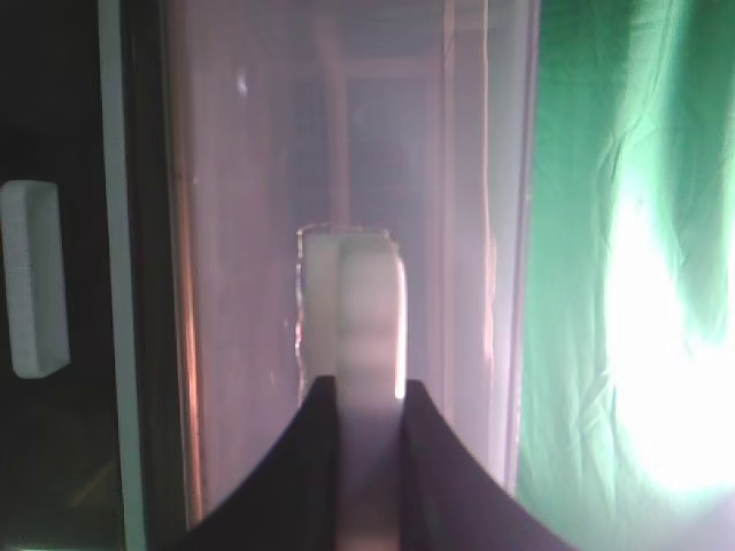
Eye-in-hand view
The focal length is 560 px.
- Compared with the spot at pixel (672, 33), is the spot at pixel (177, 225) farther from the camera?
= No.
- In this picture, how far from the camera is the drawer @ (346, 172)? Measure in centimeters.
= 30.6
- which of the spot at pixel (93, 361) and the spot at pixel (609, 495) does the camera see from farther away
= spot at pixel (609, 495)
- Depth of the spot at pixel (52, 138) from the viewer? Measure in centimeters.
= 29.6
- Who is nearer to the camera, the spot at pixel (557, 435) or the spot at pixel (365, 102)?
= spot at pixel (365, 102)
